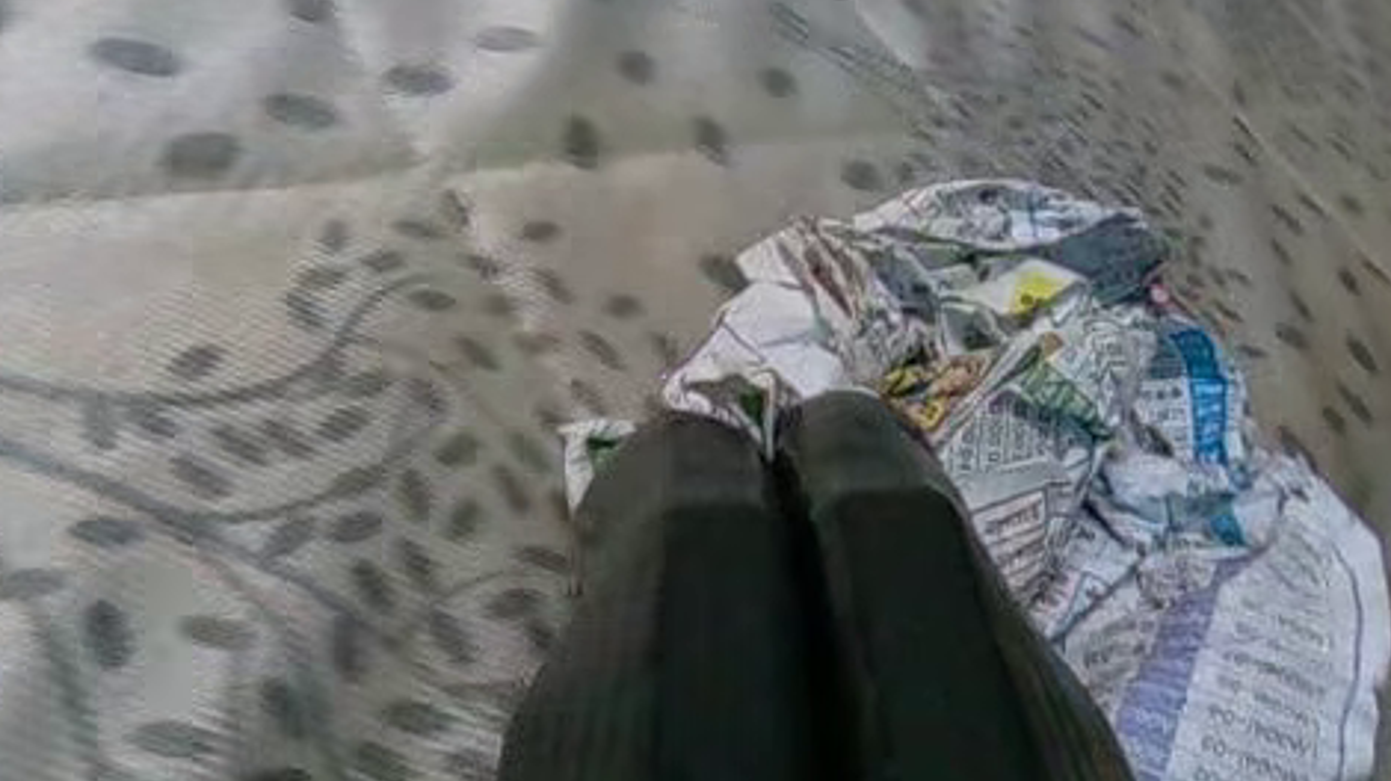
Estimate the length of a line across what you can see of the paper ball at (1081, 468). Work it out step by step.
Real span ≈ 8.1 cm
Edge pixels: (807, 223), (1374, 730)
Apparent span = √((1374 - 807)² + (730 - 223)²) = 761 px
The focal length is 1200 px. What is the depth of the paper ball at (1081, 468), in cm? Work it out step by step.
Distance = focal length · real span / apparent span = 1200 · 8.1 / 761 = 12.8 cm
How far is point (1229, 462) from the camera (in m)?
0.138
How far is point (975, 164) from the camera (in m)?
0.181
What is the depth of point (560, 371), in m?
0.119
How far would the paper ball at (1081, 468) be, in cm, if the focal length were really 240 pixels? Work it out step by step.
Distance = focal length · real span / apparent span = 240 · 8.1 / 761 = 2.6 cm
